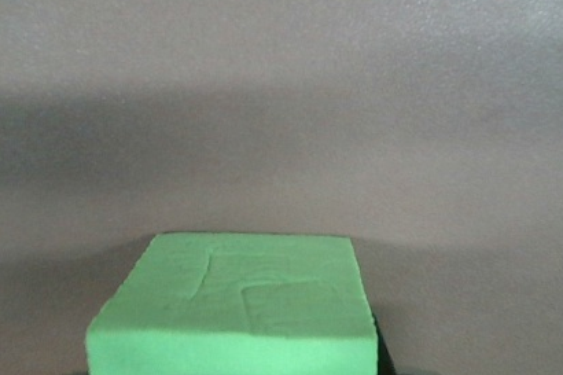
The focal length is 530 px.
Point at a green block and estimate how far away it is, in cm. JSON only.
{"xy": [231, 350], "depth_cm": 10.4}
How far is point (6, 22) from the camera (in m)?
0.156
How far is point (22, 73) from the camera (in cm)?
15.9
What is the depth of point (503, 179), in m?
0.160
